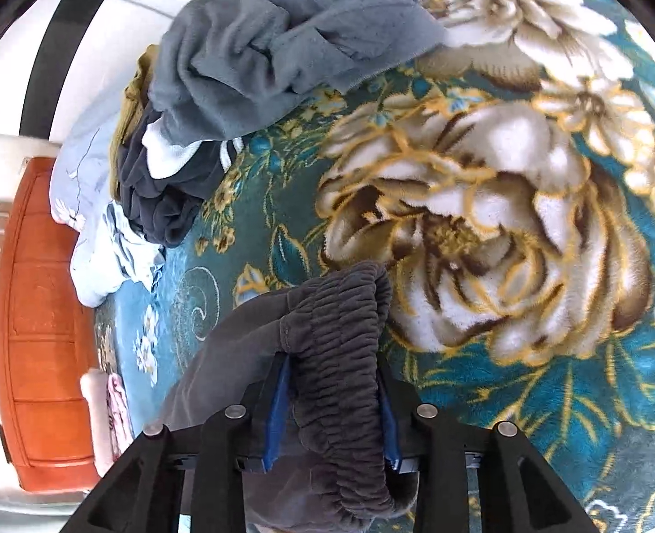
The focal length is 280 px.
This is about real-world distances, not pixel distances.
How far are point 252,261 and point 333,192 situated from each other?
0.101m

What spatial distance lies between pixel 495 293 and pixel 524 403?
63mm

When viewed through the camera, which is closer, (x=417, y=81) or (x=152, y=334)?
(x=417, y=81)

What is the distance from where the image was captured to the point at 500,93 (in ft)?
0.433

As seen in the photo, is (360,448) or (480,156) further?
(480,156)

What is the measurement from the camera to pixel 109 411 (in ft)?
1.705

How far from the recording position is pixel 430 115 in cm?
16.1

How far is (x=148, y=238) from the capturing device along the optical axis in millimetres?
377

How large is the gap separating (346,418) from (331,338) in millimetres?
33

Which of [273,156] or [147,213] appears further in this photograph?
[147,213]

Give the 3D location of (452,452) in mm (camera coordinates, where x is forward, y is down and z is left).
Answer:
(54, 47, -32)

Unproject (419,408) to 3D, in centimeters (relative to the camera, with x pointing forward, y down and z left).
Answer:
(7.3, 4.3, -2.8)

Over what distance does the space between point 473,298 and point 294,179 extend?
0.168m

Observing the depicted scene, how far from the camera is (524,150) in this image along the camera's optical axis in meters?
0.123

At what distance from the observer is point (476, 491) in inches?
4.14

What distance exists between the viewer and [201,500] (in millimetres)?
39

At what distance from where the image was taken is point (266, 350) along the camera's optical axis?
4.88 inches

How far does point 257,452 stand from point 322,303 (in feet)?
0.237

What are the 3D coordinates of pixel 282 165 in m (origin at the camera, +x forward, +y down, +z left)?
(0.239, -0.092, 0.041)

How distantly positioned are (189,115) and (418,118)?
7.99 inches

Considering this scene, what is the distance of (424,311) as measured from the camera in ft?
0.492

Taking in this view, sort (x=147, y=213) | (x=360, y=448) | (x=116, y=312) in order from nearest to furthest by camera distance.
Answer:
(x=360, y=448) < (x=147, y=213) < (x=116, y=312)

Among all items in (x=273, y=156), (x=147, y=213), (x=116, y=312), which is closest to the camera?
(x=273, y=156)
